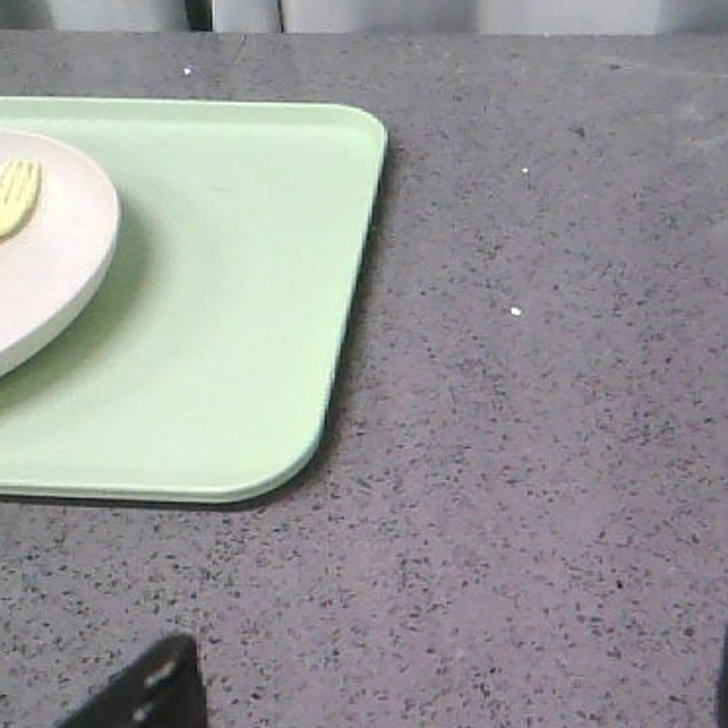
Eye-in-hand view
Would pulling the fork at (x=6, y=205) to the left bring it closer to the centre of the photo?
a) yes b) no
b
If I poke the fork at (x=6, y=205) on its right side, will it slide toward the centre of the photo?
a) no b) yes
a
